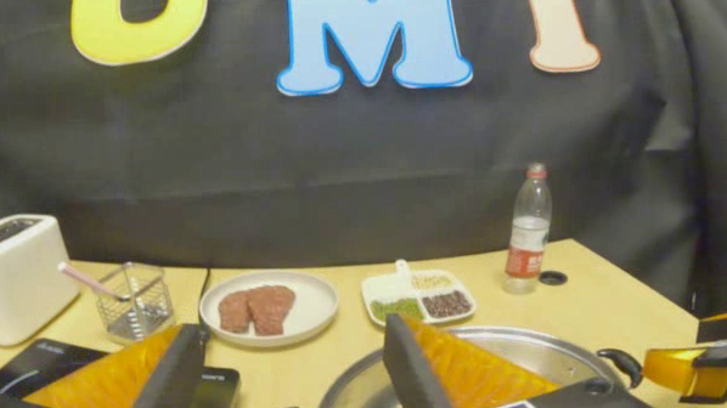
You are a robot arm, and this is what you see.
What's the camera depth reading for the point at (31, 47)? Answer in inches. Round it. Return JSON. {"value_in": 21}
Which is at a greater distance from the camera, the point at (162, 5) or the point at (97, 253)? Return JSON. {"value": "point at (97, 253)"}
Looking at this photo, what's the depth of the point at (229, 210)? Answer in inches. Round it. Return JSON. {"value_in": 28}
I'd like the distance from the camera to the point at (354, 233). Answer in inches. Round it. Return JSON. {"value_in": 29}
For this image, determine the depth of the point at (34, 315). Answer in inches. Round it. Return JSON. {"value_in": 17}
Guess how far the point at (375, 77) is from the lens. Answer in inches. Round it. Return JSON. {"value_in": 27}
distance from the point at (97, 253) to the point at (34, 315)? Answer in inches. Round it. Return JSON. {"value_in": 12}
